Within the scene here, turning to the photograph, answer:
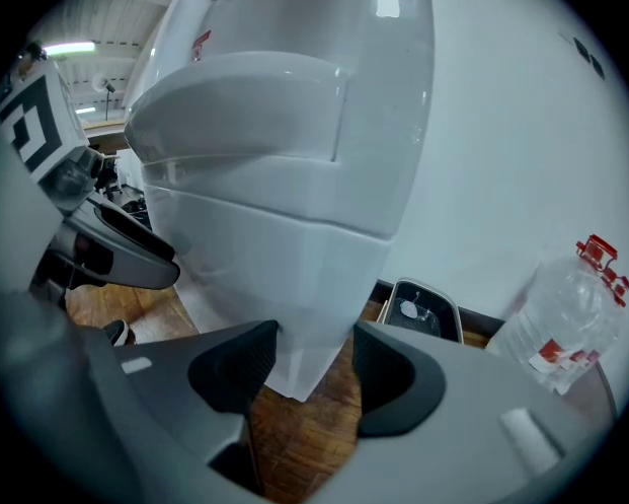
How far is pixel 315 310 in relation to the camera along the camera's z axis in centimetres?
8.1

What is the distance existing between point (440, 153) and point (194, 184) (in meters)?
0.455

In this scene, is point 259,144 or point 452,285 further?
point 452,285

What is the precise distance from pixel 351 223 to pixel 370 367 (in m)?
0.075

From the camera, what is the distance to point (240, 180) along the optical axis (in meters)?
0.071

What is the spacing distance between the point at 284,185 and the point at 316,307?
0.063 metres

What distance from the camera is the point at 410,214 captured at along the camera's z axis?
1.129 ft

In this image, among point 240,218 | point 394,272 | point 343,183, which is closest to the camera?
point 343,183

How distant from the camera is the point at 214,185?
0.079m

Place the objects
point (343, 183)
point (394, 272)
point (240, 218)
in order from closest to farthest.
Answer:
1. point (343, 183)
2. point (240, 218)
3. point (394, 272)

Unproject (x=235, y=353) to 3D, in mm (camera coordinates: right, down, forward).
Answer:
(-34, 44, 55)

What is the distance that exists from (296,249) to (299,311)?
3.8cm

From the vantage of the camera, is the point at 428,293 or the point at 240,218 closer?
the point at 240,218

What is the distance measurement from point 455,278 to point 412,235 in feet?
0.672

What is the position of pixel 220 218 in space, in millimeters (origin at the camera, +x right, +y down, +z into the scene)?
(-59, -20, 85)

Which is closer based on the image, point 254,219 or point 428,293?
point 254,219

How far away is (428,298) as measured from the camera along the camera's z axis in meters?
0.310

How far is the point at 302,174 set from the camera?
5.9 cm

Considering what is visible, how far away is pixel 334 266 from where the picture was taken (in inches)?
2.68

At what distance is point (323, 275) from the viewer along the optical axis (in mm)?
72

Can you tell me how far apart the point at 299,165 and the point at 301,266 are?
0.150ft

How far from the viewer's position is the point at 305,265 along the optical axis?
0.238ft

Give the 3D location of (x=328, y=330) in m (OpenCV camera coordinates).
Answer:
(0.008, 0.045, 0.083)
